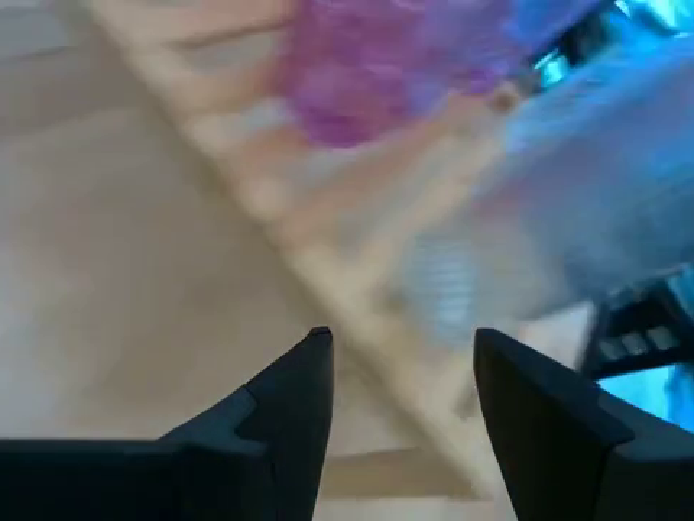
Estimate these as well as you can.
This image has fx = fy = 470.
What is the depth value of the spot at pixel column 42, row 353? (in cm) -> Depth: 24.9 centimeters.
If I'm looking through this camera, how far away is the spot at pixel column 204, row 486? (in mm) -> Approximately 40 millimeters.
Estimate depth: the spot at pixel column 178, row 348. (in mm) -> Roughly 290 millimeters from the viewpoint.
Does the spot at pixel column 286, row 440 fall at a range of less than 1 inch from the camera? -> No.
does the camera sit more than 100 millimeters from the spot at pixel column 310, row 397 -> No.
